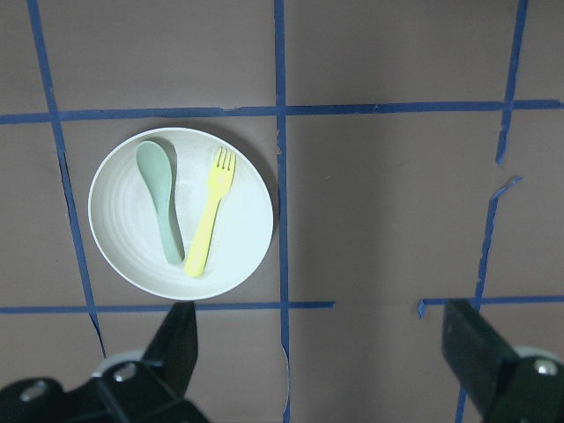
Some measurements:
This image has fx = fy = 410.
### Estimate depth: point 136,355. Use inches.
20.5 inches

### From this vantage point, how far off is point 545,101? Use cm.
43.1 centimetres

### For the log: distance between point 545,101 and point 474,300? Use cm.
24.2 centimetres

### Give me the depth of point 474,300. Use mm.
507 millimetres

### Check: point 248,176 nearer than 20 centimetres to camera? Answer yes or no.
no

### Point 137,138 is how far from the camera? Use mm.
440 millimetres

